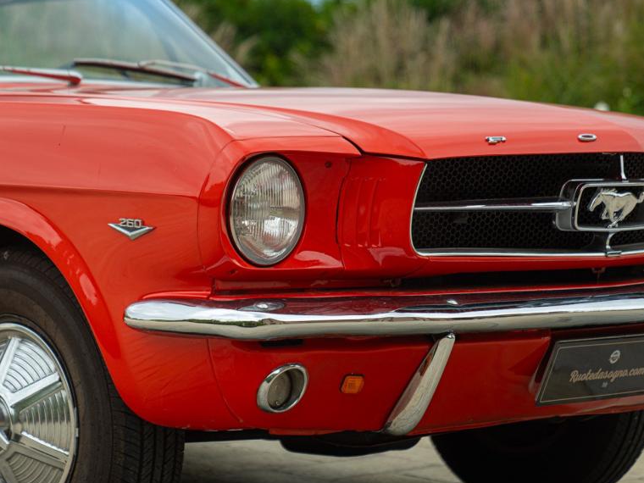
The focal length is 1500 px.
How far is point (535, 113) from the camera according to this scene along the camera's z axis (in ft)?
12.1

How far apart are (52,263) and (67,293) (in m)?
0.09

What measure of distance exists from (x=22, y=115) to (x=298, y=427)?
1.00 m

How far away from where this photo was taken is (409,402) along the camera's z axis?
10.6 feet

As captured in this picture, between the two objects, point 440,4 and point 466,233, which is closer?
point 466,233

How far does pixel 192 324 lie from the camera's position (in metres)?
3.02

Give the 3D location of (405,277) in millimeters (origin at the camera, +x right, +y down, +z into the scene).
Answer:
(180, 78, 3269)

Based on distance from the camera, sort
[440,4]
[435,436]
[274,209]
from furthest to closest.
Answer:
[440,4]
[435,436]
[274,209]

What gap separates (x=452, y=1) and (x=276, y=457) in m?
13.7

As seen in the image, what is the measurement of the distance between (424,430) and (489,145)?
25.5 inches

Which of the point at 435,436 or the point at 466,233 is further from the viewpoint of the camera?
the point at 435,436

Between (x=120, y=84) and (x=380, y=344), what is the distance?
1964mm

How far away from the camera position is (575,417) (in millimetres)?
4153

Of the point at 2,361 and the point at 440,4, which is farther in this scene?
the point at 440,4

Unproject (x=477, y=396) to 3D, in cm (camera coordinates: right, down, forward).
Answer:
(34, 34, 334)

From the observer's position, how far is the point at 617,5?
1106cm

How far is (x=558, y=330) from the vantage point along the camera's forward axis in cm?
343

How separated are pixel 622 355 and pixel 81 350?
49.9 inches

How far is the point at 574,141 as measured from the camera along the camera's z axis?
3498mm

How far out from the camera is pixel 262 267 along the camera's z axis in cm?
307

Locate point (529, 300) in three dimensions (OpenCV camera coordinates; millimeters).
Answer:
(459, 130, 3360)

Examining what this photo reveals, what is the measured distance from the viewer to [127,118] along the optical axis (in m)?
3.28

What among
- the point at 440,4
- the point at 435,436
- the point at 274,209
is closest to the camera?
the point at 274,209
